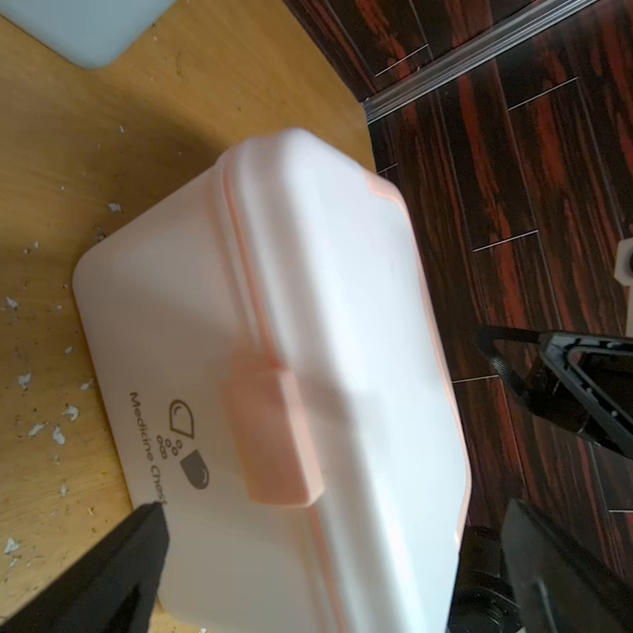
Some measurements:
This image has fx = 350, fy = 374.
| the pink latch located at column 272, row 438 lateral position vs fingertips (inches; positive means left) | 0.8 |
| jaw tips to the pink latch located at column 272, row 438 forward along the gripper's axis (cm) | 3.6 |
